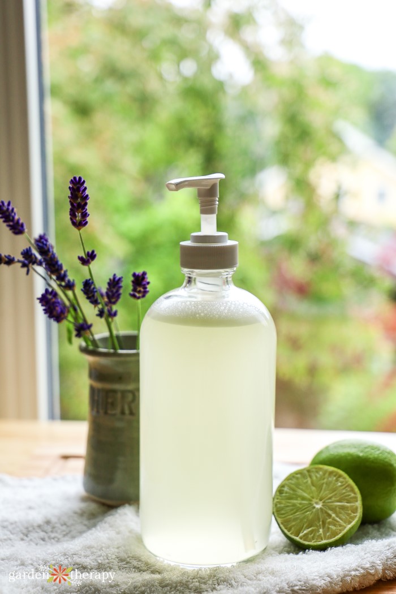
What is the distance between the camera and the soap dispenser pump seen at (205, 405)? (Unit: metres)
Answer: 0.533 m
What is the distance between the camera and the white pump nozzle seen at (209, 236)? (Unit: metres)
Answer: 0.531 m
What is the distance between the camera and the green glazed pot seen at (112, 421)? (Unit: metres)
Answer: 0.604 m
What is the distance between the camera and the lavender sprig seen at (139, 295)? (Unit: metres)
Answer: 0.574 m
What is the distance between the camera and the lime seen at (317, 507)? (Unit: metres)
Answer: 0.561 m
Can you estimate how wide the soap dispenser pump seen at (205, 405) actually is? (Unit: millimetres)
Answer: 71 mm
